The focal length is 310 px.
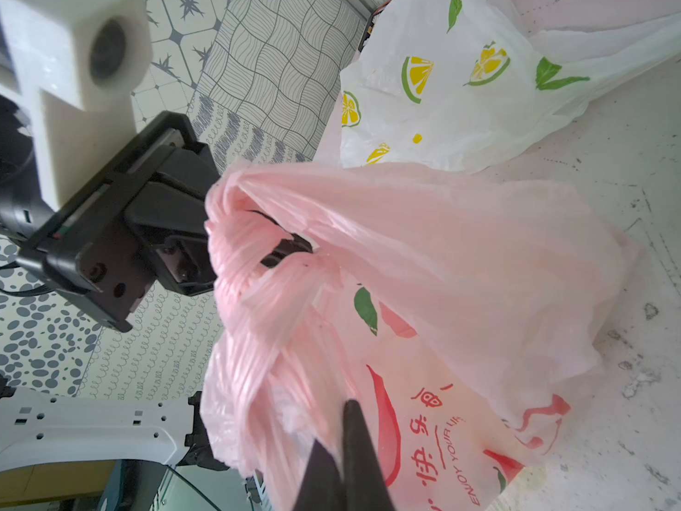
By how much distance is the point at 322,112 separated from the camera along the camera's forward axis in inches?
28.34

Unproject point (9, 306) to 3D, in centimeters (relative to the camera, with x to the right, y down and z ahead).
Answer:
(-57.7, 8.3, 53.5)

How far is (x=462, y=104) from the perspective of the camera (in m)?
0.31

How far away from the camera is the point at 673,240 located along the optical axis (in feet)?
0.73

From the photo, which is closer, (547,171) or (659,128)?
(659,128)

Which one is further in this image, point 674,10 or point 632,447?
point 674,10

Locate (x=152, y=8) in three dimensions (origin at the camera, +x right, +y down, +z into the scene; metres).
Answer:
(-0.320, -0.391, 0.506)

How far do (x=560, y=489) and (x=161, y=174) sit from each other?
13.03 inches

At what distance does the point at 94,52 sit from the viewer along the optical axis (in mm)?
88

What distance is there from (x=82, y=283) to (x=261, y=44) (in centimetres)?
63.4

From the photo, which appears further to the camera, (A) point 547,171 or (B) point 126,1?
(A) point 547,171

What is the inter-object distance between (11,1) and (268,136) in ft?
2.06

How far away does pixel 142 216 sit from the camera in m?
0.13

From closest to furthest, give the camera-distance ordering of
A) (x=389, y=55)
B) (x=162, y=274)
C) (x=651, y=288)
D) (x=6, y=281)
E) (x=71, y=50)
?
(x=71, y=50), (x=162, y=274), (x=651, y=288), (x=389, y=55), (x=6, y=281)

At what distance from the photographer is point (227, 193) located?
0.10m

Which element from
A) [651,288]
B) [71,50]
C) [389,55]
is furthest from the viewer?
[389,55]

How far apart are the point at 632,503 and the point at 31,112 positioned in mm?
367

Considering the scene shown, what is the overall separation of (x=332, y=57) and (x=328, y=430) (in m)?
0.77

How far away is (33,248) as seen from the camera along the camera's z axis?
12.1cm

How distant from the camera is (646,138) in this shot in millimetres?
248

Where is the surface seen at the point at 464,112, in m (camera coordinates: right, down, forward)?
(0.125, -0.135, 0.308)

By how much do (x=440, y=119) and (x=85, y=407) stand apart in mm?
510

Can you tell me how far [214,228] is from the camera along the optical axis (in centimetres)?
10.9
